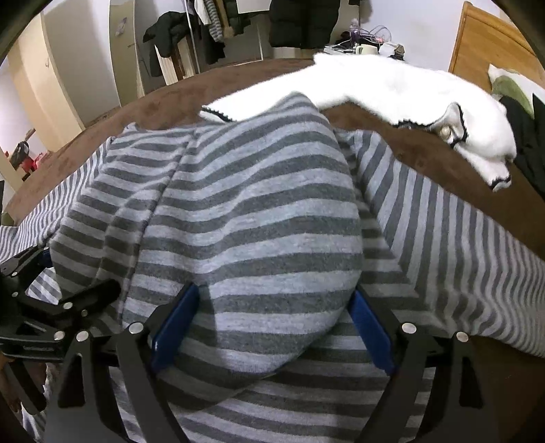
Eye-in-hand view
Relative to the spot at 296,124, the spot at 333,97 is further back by 13.1 cm.
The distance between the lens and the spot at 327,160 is 11.6 cm.
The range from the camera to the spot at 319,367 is 9.4 cm.
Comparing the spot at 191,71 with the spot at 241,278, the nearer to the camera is the spot at 241,278.
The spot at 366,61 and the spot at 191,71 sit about 160.0 cm from each other.
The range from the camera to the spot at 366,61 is 28.3 cm.
